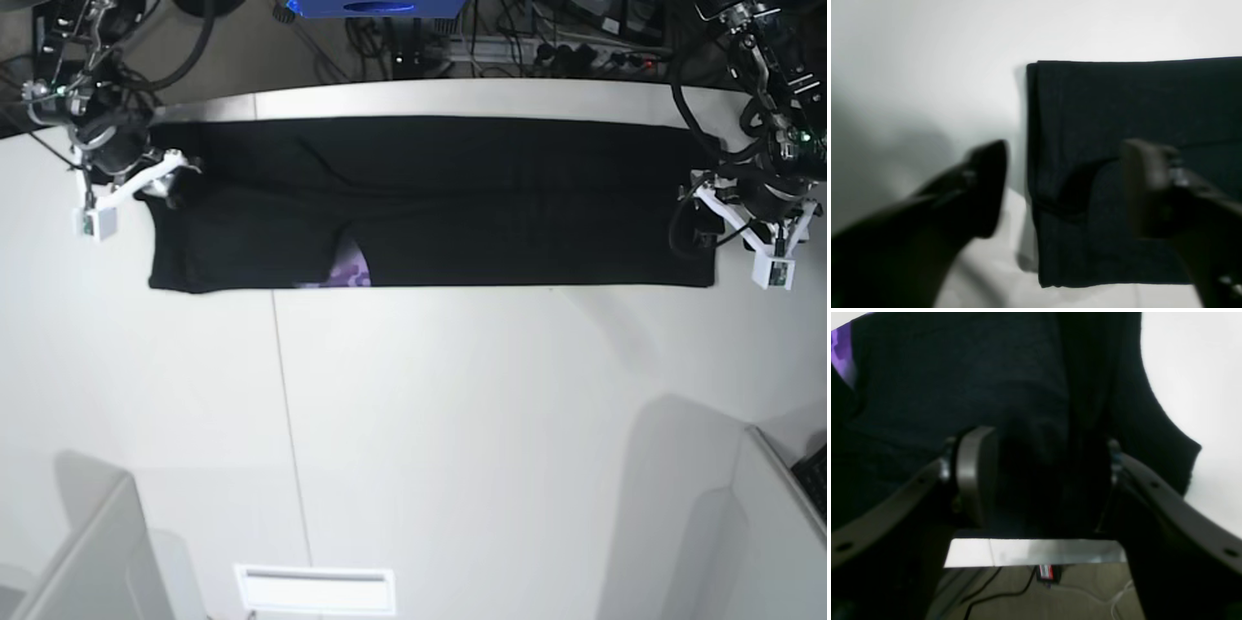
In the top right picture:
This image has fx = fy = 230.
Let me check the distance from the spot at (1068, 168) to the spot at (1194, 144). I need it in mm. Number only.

100

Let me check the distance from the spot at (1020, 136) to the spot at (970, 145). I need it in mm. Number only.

48

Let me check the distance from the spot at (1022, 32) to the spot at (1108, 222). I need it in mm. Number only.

182

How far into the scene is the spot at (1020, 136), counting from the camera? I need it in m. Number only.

0.216

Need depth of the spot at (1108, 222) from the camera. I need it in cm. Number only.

18.0

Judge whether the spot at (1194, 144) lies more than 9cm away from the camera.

Yes

